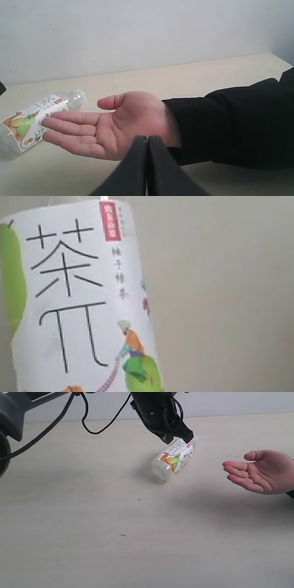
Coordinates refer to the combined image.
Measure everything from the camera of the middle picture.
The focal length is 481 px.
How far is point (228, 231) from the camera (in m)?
0.254
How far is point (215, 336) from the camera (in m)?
0.248
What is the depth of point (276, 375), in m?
0.244
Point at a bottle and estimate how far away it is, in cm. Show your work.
Location: (75, 319)
Endpoints: (6, 311), (146, 290)
Size in pixels = sqrt((146 - 6)^2 + (311 - 290)^2) = 142 px
Physical size ≈ 5.8 cm
Distance = focal length * physical size / size in pixels = 481 * 5.8 / 142 = 19.6 cm
